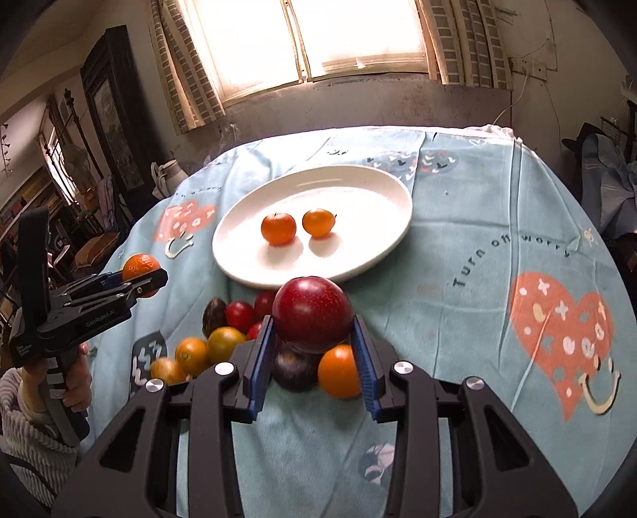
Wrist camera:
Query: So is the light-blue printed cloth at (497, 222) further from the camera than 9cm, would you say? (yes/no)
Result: yes
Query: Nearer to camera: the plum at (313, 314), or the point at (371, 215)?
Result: plum at (313, 314)
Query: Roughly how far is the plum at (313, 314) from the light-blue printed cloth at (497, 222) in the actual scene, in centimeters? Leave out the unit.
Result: 26.2
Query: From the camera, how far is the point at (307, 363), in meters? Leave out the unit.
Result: 0.175
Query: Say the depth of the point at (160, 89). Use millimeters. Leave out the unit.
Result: 1028
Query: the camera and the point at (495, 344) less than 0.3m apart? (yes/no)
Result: yes
